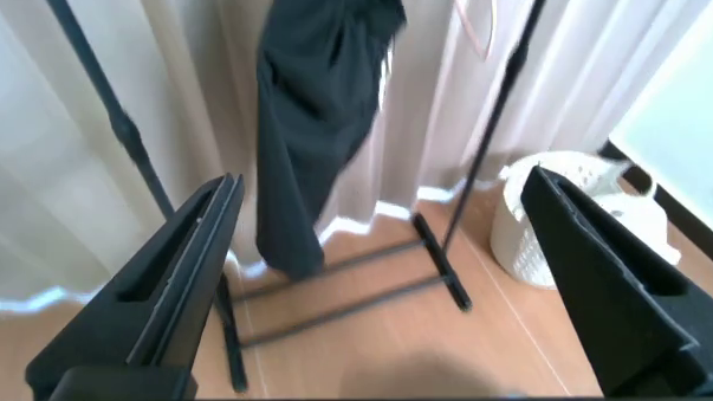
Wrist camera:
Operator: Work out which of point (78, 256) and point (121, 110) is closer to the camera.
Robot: Point (121, 110)
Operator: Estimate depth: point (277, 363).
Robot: 47.4 in
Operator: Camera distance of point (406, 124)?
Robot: 48.6 in
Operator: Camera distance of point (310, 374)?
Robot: 46.8 in
